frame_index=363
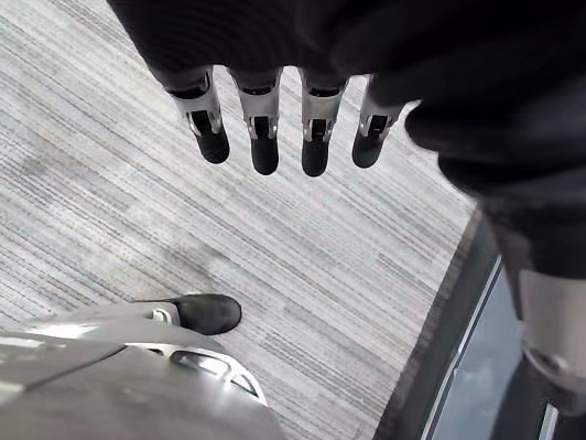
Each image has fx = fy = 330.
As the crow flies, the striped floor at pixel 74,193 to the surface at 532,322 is 64.8 centimeters.
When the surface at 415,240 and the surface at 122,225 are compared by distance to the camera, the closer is the surface at 122,225.
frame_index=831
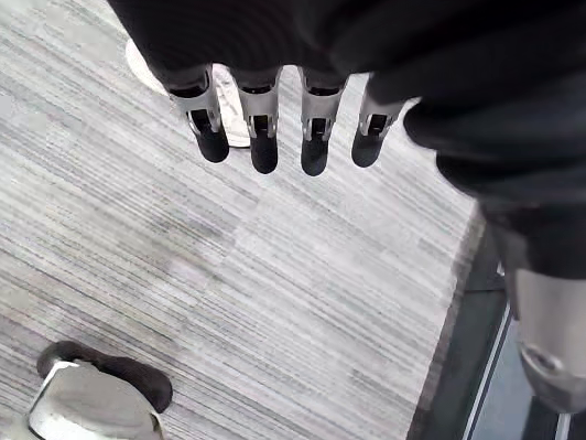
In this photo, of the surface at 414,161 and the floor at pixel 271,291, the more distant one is the surface at 414,161.
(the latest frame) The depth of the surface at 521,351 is 9.3 centimeters.
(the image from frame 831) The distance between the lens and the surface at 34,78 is 58.3 centimeters.
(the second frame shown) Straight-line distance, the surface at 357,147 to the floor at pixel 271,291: 46.5 centimeters.
